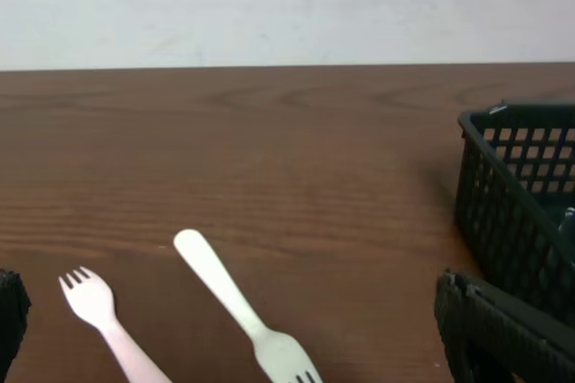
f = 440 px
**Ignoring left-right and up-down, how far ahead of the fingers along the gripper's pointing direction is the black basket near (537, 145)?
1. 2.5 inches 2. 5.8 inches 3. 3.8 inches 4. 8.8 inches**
4. 8.8 inches

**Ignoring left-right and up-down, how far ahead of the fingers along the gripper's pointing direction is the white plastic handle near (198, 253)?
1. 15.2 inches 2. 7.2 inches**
2. 7.2 inches

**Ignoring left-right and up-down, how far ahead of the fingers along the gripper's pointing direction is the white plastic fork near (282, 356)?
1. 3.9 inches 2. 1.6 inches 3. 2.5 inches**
1. 3.9 inches

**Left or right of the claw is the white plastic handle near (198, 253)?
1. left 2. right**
1. left

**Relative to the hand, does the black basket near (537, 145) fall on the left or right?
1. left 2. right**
2. right

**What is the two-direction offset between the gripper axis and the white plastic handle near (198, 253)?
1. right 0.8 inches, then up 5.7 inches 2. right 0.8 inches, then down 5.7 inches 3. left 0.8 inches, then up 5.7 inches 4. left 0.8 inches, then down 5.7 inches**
4. left 0.8 inches, then down 5.7 inches

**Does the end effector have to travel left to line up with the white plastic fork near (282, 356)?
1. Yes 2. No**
2. No

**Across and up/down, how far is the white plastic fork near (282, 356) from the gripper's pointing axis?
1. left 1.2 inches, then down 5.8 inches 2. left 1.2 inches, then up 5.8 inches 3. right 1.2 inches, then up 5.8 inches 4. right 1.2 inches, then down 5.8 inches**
4. right 1.2 inches, then down 5.8 inches

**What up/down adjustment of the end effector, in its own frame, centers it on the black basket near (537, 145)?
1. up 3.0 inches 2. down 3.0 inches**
2. down 3.0 inches

